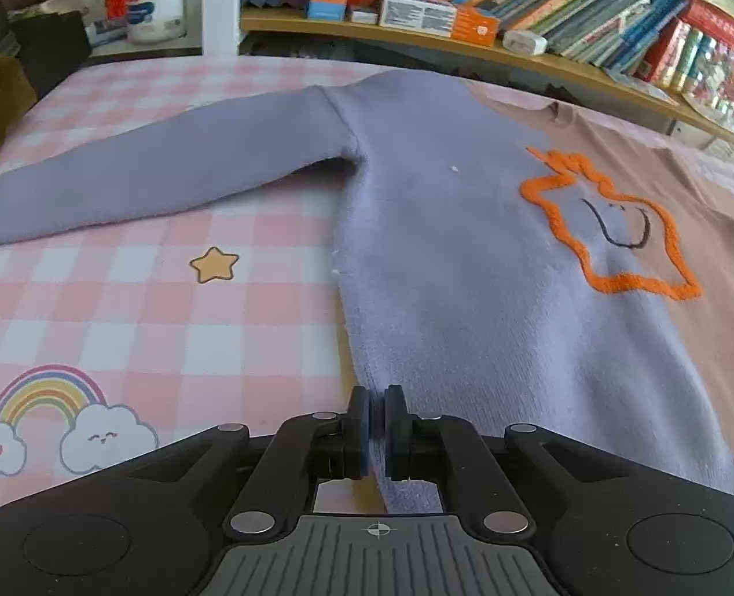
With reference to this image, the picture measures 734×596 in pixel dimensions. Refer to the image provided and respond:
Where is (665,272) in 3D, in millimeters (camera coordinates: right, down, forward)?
(213, -18, 256)

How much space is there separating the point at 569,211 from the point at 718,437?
0.182 m

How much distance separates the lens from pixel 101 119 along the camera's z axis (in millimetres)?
307

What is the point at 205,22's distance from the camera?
0.389 m

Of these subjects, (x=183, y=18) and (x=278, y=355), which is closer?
(x=278, y=355)

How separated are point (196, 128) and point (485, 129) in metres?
0.236

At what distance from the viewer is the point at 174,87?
1.169ft

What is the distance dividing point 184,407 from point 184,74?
0.369m

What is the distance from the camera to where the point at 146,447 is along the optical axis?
0.484ft

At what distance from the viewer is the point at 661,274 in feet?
0.828

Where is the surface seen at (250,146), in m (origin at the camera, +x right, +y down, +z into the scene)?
(-0.080, -0.103, 0.277)

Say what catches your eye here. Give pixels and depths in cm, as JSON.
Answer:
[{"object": "bookshelf", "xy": [494, 8], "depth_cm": 47.3}, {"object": "two-tone sweater", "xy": [465, 269], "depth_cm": 22.2}]

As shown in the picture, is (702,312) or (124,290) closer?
(124,290)

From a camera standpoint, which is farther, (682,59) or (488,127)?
(682,59)

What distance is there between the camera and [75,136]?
0.285 m

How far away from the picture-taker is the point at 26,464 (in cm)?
12.8

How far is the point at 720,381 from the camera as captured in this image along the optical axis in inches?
7.76

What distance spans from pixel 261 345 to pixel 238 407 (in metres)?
0.032
